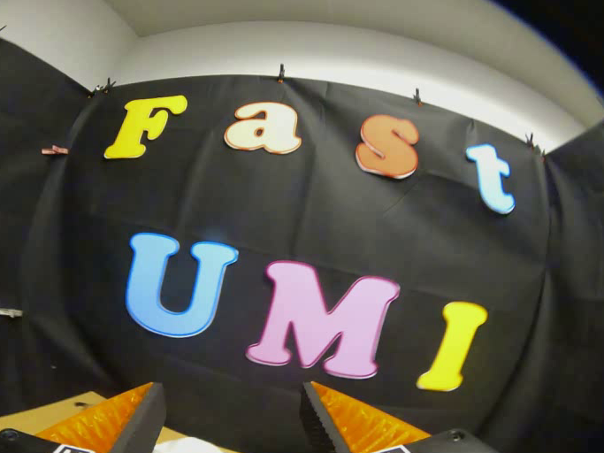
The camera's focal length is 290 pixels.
Measured from the camera, the spot at (65, 135) is 89.4 cm away.
As for the spot at (198, 326) and the spot at (302, 116), the farther away is the spot at (302, 116).
Seen from the camera, the spot at (235, 69) lies at a depth of 102.9 cm.
From the look of it, the spot at (66, 156) is 89.0 cm from the camera.
